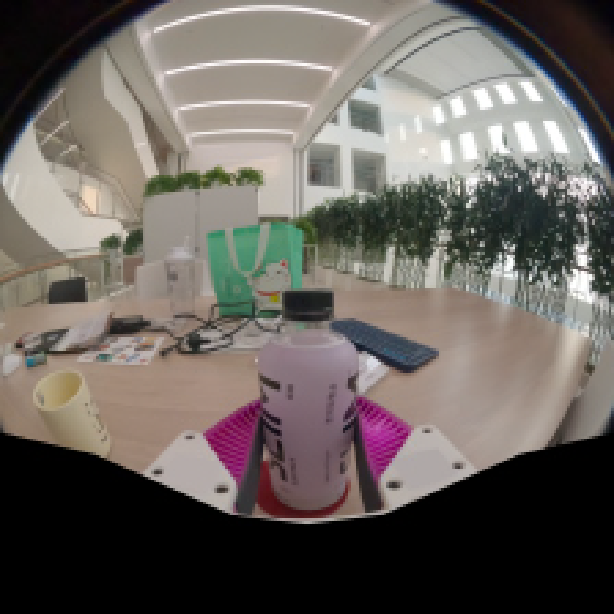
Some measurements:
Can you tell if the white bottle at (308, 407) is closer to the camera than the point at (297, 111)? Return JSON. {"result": true}
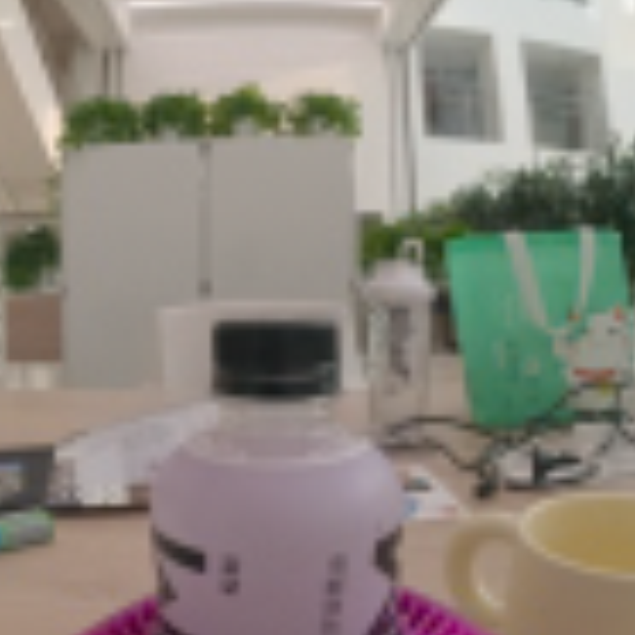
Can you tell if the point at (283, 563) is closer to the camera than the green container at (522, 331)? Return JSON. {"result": true}
